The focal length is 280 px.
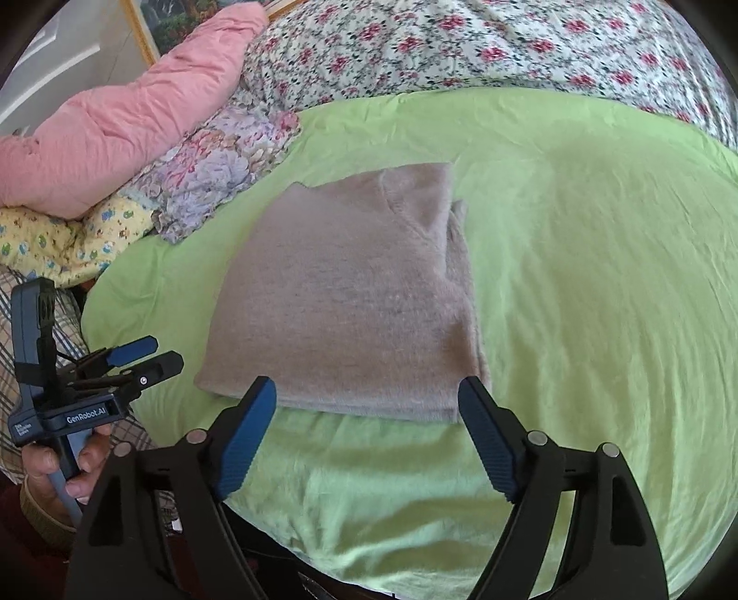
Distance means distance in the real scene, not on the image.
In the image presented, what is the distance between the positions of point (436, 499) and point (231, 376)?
17.2 cm

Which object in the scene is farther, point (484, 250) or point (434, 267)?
point (484, 250)

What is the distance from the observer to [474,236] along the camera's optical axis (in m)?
0.274

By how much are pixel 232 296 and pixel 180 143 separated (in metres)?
0.569

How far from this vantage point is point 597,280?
0.183m

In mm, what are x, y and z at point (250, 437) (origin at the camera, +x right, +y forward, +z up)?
(-38, 80, -43)

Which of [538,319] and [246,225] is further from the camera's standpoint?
[246,225]

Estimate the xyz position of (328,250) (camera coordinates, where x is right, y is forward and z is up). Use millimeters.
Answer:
(-32, 227, 44)

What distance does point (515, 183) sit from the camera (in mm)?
318

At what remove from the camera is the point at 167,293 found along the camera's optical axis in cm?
38.3

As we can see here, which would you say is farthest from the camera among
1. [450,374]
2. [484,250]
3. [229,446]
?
[484,250]

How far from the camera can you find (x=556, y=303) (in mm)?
193

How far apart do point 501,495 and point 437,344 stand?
10.3 cm

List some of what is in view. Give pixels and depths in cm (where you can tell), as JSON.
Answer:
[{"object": "flowered pillow", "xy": [222, 171], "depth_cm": 54.2}, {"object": "pink quilt", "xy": [139, 106]}, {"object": "yellow printed cloth", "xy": [60, 240]}]

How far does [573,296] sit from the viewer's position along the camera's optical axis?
18.8 cm

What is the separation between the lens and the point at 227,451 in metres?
0.064

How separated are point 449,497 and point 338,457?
0.078 metres

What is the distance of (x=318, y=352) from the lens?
0.614ft
